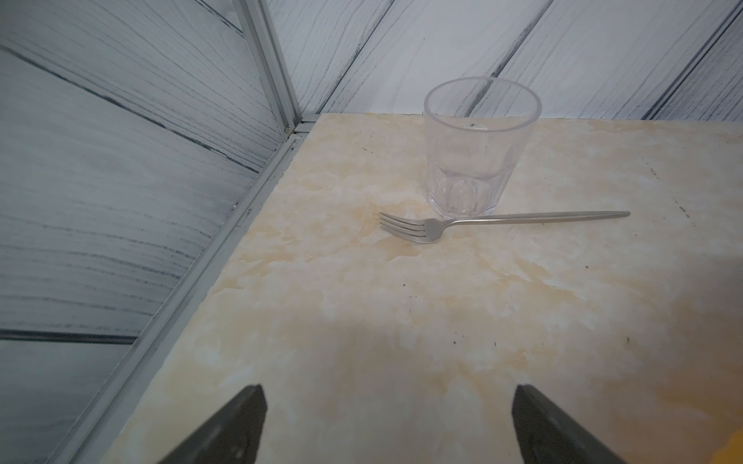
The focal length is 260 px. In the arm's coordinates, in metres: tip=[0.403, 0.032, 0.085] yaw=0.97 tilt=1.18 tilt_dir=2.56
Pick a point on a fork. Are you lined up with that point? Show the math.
Fork: at (422, 231)
Going straight down, the gripper lands at: (384, 421)
Gap right in the picture ≈ 0.037 m
Gap up in the picture ≈ 0.135 m
Picture right, in the arm's axes = (cos(yaw), sin(yaw)) = (cos(0.97), sin(0.97)) = (0.565, 0.825)
Picture up, in the arm's axes = (-sin(yaw), cos(yaw)) = (-0.825, 0.565)
Move = gap right · picture right + gap up · picture up = 0.037 · (0.565, 0.825) + 0.135 · (-0.825, 0.565) = (-0.090, 0.107) m
Target = tip + move = (0.403, 0.032) + (-0.090, 0.107) = (0.313, 0.139) m
Length of the move = √((-0.090)² + 0.107²) = 0.140 m
Lined up (within 0.02 m)? 0.140 ≥ 0.02, so no
